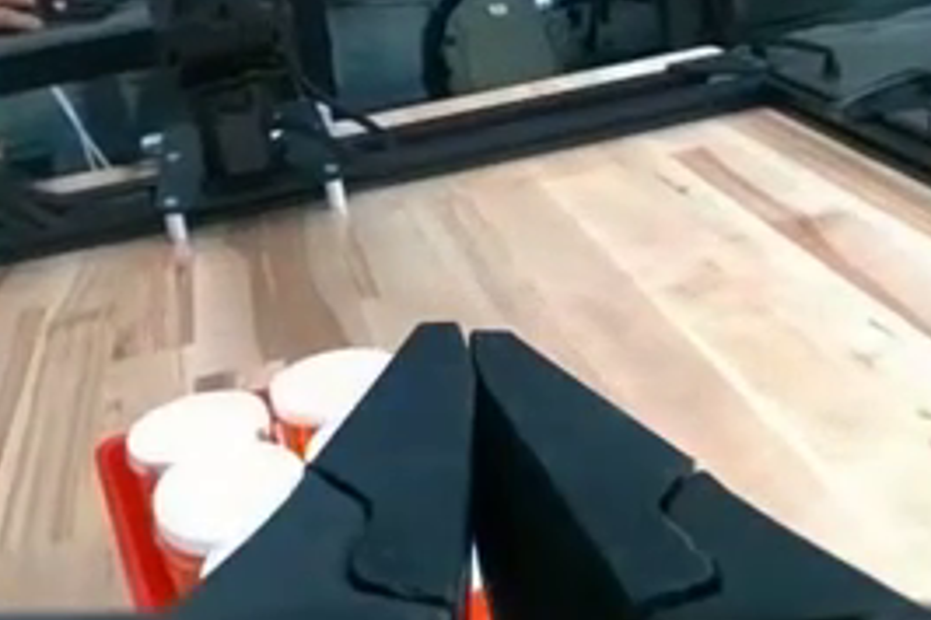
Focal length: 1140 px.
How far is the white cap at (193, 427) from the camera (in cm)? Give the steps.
Actual size: about 4.5 cm
Endpoints: (126, 449), (263, 405)
Apparent size = sqrt((263 - 126)^2 + (449 - 405)^2) = 144 px
Distance from the camera = focal length * actual size / apparent size = 1140 * 4.5 / 144 = 35.6 cm
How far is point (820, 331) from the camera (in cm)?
49.6
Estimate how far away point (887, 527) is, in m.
0.371
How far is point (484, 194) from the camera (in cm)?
72.5
